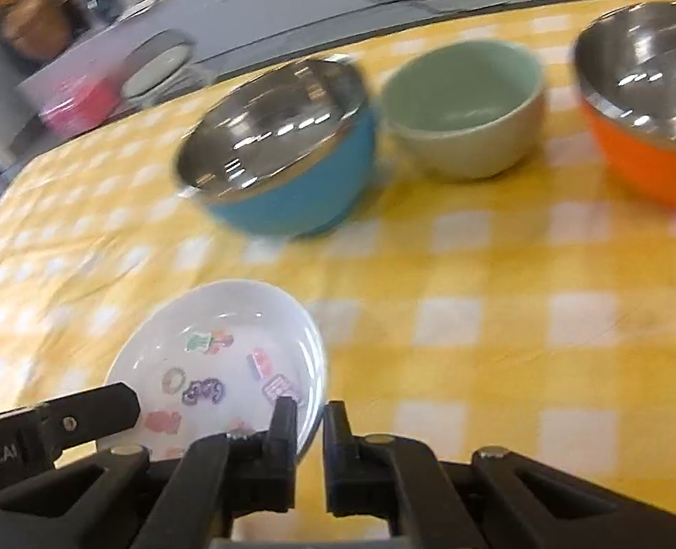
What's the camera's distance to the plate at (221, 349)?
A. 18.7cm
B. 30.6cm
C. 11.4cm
A
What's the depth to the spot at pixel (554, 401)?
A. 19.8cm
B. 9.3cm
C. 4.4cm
A
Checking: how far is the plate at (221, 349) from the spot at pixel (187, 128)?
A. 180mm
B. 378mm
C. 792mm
B
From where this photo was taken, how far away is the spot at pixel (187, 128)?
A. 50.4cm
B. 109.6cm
A
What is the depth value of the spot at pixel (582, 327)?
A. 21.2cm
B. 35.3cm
A
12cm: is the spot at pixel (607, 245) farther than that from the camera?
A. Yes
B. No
A
